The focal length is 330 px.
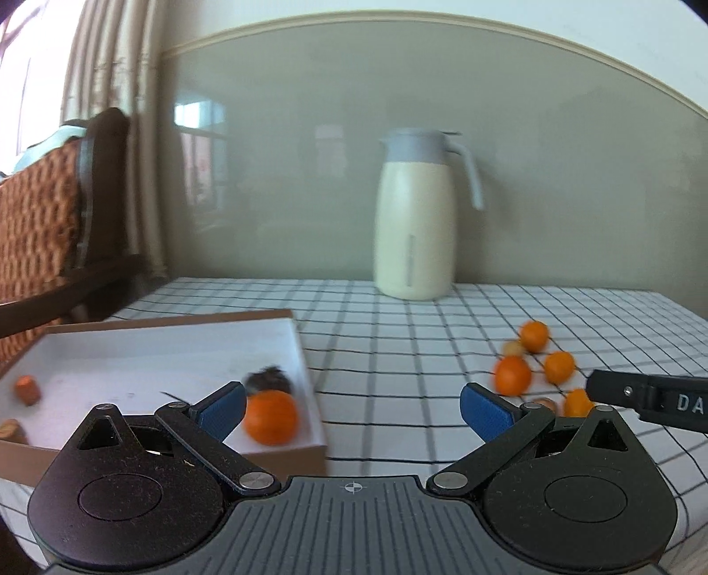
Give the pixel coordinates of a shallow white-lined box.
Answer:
(305, 358)

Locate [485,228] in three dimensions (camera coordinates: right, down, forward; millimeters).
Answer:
(258, -151, 604)

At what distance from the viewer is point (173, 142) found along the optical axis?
59.3 cm

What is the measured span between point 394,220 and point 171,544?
490 millimetres

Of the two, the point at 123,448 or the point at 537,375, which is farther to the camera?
the point at 537,375

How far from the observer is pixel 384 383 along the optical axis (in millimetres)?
306

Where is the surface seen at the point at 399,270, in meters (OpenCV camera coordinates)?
(0.070, -0.053, 0.506)

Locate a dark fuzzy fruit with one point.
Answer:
(267,380)

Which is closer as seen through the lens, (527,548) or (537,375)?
(527,548)

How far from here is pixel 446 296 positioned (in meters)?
0.541

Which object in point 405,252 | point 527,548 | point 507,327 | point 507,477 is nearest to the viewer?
point 527,548

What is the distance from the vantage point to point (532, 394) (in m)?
0.274

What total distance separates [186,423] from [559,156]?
74.1 cm

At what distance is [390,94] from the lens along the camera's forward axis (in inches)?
21.18

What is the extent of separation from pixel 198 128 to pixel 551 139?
0.744 m

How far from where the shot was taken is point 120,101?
0.502 meters

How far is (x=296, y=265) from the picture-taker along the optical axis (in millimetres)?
661

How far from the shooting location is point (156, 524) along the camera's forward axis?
41mm

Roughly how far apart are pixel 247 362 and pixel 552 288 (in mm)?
579
